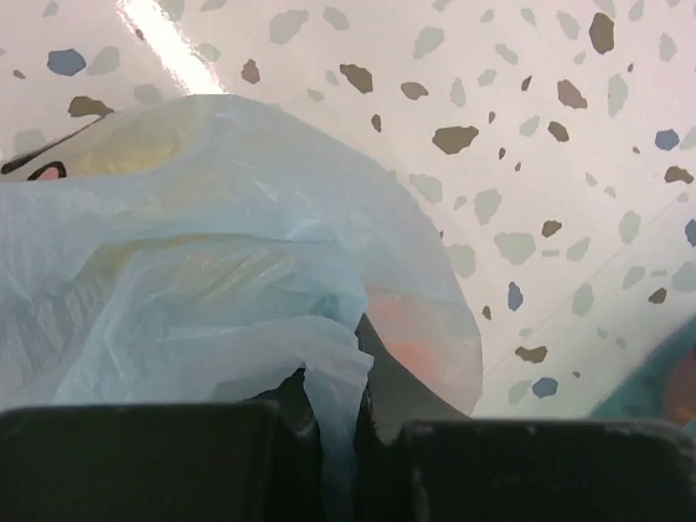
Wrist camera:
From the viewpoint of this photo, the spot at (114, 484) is 3 centimeters away.
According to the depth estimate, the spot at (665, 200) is 28 centimeters from the camera.
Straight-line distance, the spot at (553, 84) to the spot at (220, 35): 17 centimeters.
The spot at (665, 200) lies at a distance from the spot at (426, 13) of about 17 centimeters.
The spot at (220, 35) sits 23 centimeters from the camera.
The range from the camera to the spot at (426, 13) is 24 centimeters.
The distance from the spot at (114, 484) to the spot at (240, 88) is 23 centimeters.
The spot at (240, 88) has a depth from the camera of 23 centimeters.
